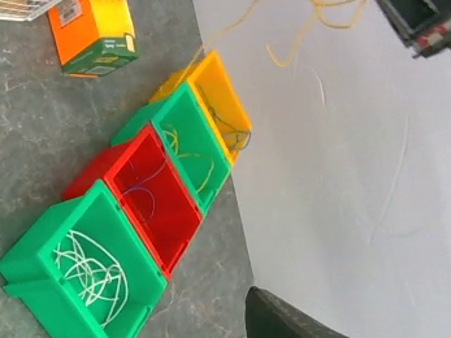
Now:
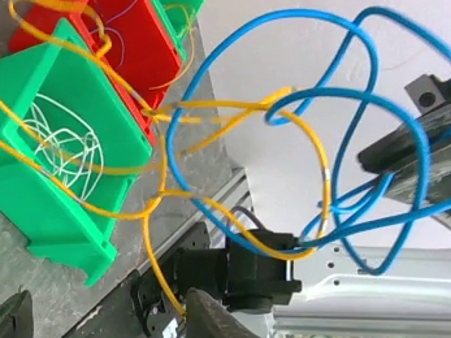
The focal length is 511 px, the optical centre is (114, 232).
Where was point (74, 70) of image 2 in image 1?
[104, 215]
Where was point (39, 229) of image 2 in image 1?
[65, 337]
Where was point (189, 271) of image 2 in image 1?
out of view
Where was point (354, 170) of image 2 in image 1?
[380, 326]
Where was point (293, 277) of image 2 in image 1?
out of view
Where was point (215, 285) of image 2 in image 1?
out of view
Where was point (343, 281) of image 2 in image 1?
out of view
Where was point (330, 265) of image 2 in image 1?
out of view
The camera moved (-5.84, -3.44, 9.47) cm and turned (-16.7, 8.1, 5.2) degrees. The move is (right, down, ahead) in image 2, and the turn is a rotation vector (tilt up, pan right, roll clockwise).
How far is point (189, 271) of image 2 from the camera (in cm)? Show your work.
Same point in image 1: out of view, so can't triangulate
Depth by eye ~ 59.3 cm
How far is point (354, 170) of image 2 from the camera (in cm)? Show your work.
Same point in image 1: (380, 326)
Lens distortion: small
Without the rotation = (380, 326) rotated by (16.7, -8.1, -5.2) degrees = (293, 155)
Disparity in x = 293 - 354 = -61 px
Pixels from centre = 293 - 114 = 179 px
Depth = (focal length * move right - pixels from centre * move ahead) / disparity = (511 * (-5.84) - 179 * 9.47) / (-61) = (-2984.24 - 1695.13) / (-61) = -4679.37 / (-61) = 76.7 cm
